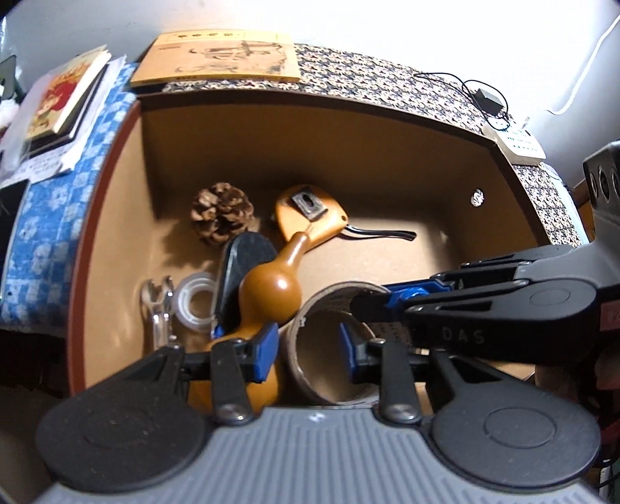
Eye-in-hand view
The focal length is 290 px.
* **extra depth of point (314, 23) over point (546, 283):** 12.4 in
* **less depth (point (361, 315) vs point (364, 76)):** point (361, 315)
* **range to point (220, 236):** 8.1 in
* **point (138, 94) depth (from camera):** 12.1 in
